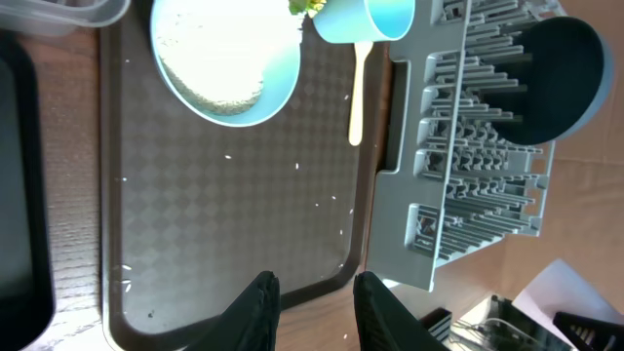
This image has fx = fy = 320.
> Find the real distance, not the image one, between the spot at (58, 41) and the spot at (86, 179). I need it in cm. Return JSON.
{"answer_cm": 9.3}
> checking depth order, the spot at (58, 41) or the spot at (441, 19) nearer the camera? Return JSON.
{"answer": "spot at (58, 41)"}
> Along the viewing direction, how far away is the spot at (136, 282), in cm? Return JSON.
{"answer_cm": 25.8}
